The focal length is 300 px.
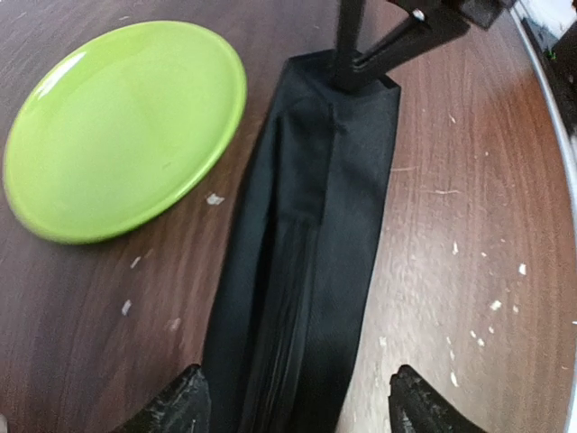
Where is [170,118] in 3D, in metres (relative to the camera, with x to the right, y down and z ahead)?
(-0.069, -0.059, 0.151)

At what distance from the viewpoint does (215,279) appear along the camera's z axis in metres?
0.132

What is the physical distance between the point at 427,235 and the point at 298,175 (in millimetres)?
73

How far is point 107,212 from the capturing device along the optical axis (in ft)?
0.411

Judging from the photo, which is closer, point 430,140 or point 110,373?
point 110,373

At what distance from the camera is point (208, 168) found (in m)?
0.128

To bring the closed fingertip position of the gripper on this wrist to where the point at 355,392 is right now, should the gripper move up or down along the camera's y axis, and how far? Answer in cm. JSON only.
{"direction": "down", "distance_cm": 2.2}

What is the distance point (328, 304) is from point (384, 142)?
0.309 ft

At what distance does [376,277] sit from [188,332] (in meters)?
0.090

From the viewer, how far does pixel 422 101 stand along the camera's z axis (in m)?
0.178

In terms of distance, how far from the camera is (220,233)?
0.138 metres

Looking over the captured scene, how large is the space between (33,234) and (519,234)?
0.288 meters

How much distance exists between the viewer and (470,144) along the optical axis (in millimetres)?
171

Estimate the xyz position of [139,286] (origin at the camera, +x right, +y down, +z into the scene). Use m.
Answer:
(-0.073, 0.028, 0.127)

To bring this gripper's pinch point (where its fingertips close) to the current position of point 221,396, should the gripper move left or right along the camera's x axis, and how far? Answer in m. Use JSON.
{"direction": "left", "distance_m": 0.033}

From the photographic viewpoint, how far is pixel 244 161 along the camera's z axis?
5.96 inches

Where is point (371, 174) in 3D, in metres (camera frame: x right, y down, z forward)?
(0.040, -0.027, 0.154)

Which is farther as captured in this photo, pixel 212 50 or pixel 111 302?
pixel 212 50

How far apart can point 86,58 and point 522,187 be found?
0.310m

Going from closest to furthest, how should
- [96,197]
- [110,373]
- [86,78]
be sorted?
[110,373] → [96,197] → [86,78]

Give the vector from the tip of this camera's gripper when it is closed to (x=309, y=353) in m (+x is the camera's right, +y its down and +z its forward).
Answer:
(0.005, 0.002, 0.031)

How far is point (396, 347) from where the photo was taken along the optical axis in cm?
12.9

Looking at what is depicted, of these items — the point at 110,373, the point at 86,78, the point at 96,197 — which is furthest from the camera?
the point at 86,78

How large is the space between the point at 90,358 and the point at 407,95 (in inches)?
9.27

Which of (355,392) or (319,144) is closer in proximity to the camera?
(355,392)

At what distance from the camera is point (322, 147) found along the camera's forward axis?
0.156 metres

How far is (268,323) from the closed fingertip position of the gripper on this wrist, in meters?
0.038
